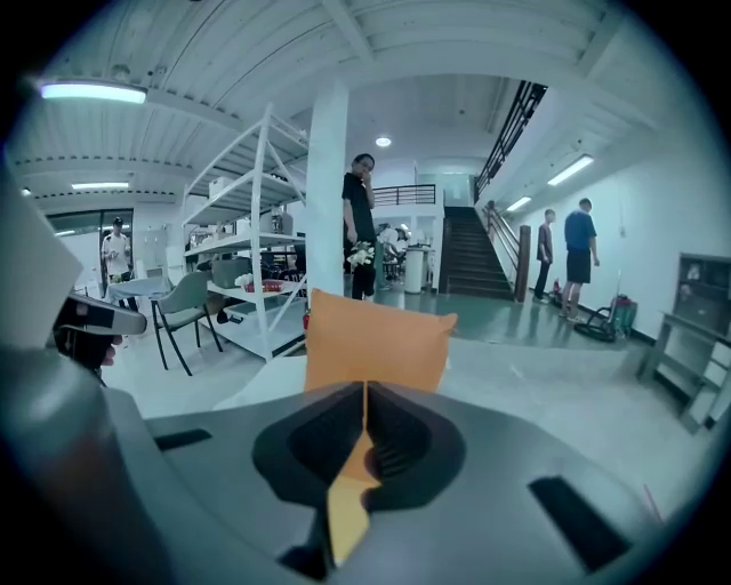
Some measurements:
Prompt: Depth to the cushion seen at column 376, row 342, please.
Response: 0.38 m.

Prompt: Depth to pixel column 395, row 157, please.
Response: 5.82 m.

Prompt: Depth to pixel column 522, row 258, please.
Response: 2.23 m.

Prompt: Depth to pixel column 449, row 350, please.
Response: 1.22 m.

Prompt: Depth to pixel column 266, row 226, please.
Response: 1.13 m.

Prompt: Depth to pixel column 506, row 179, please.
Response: 2.63 m.

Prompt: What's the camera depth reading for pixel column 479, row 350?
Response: 1.12 m.

